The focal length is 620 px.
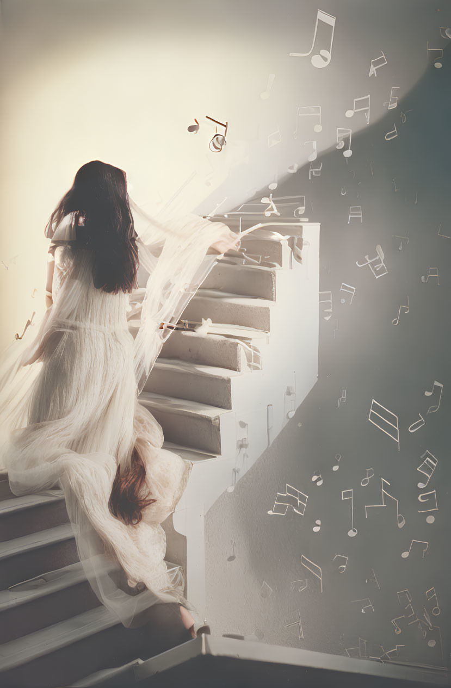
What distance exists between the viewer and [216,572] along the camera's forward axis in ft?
6.93

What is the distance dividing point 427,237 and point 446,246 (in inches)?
3.4

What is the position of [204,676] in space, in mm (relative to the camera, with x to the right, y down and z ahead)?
(-72, 1129, 2100)

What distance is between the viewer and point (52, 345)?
1844mm

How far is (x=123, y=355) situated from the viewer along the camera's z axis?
6.18 ft

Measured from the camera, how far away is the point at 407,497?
2488 mm

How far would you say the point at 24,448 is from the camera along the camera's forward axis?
1.82 metres

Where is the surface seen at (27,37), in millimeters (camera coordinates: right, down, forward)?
(-587, -907, 1834)

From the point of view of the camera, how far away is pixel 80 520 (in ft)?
6.07

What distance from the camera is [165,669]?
201 cm

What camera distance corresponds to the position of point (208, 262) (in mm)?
2004

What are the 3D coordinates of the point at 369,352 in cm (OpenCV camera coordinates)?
(55, 3, 238)

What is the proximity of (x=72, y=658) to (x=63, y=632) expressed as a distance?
96mm

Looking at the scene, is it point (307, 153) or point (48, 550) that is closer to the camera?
point (48, 550)

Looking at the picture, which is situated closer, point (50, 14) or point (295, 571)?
point (50, 14)

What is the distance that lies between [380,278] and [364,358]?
310 mm

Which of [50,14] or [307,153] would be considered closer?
[50,14]

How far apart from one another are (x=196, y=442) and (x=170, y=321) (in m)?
0.41

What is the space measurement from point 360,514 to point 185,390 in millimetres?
926

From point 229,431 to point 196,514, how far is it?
29 cm

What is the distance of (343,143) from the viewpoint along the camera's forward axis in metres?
2.26
